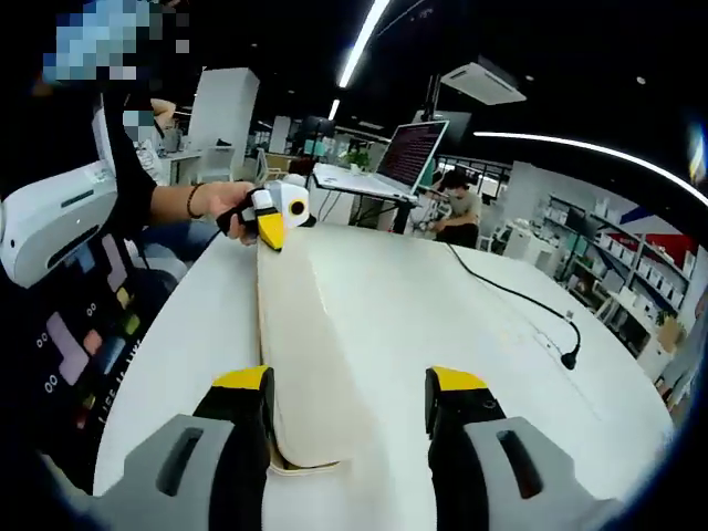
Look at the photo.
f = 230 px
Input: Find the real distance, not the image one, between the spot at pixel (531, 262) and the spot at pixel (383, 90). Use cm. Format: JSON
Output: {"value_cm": 426.7}
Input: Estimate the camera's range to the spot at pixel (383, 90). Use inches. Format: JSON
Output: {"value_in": 150.4}
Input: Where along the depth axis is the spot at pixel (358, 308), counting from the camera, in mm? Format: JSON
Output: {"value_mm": 307}
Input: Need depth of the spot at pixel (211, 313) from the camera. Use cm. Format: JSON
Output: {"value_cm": 22.6}
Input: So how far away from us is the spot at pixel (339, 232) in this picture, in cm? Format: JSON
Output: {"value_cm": 56.4}
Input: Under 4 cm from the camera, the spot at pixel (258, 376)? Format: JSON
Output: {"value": false}
